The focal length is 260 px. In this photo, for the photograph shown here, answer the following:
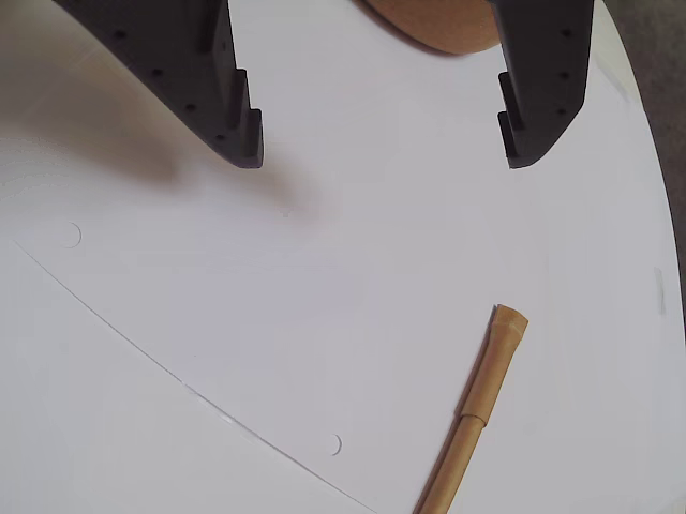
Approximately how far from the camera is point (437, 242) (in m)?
0.21

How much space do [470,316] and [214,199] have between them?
201mm

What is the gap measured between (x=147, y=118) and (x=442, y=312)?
0.23 m

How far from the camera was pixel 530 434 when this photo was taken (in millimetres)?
213

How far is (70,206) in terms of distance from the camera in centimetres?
12.6

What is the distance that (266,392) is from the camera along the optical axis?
0.468ft

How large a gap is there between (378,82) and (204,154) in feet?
0.50

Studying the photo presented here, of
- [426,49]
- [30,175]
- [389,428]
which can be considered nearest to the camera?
[30,175]

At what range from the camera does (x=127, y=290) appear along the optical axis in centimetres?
12.8

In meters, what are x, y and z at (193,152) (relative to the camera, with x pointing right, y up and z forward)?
(-0.082, 0.060, 0.152)

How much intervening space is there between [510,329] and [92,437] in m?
0.26

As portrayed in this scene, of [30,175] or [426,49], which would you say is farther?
[426,49]

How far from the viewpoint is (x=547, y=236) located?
26.3cm

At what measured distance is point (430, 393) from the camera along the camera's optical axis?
0.18 meters

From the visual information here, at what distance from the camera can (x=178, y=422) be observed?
0.12 metres

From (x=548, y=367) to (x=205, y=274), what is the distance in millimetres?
289

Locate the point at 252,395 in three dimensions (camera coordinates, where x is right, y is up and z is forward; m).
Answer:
(-0.044, -0.074, 0.141)

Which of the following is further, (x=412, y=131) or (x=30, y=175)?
(x=412, y=131)

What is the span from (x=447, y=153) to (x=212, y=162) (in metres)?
0.19

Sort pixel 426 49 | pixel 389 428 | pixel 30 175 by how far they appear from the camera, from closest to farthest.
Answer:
1. pixel 30 175
2. pixel 389 428
3. pixel 426 49

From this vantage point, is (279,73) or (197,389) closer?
(197,389)

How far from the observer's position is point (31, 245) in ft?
0.39

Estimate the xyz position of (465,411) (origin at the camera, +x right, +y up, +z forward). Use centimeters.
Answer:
(9.2, -10.9, 18.6)
